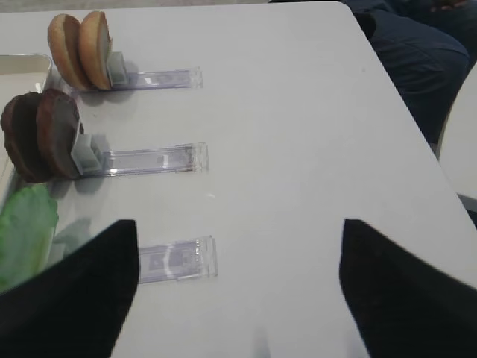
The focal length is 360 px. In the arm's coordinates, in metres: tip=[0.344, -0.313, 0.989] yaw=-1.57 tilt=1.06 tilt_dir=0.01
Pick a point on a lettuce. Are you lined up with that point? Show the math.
Lettuce: at (28, 218)
Where the gripper would land if it went straight down: below the picture
Error right in the picture ≈ -0.160 m
Error up in the picture ≈ 0.086 m
Picture right, in the arm's axes = (cos(yaw), sin(yaw)) = (cos(-1.57), sin(-1.57)) = (0.001, -1.000)
Picture up, in the arm's axes = (-sin(yaw), cos(yaw)) = (1.000, 0.001)
Move = error right · picture right + error up · picture up = -0.160 · (0.001, -1.000) + 0.086 · (1.000, 0.001) = (0.086, 0.160) m
Target = tip + move = (0.344, -0.313) + (0.086, 0.160) = (0.430, -0.153) m
Distance to move = √(0.086² + 0.160²) = 0.182 m
Lined up (within 0.02 m)? 0.182 ≥ 0.02, so no
